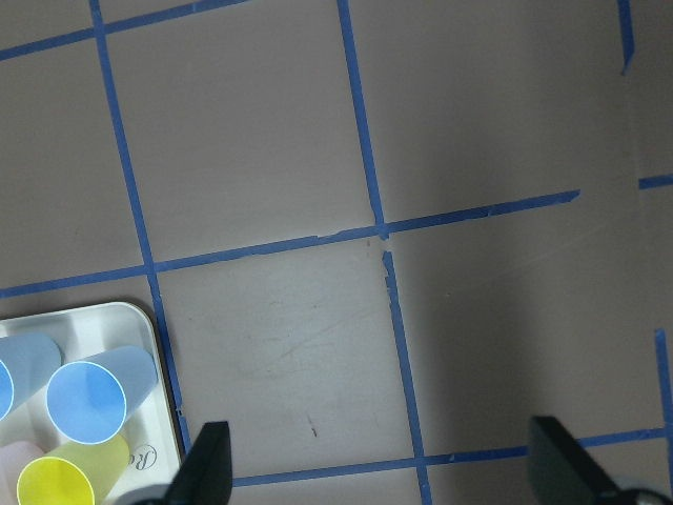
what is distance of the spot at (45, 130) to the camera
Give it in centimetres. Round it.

Somewhere near 49 cm.

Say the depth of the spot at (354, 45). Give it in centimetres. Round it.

Roughly 46 cm.

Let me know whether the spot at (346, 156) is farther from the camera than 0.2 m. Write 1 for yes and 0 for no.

1

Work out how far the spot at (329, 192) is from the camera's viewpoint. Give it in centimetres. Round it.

Around 47 cm.

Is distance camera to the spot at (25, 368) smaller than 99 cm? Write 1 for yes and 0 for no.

1

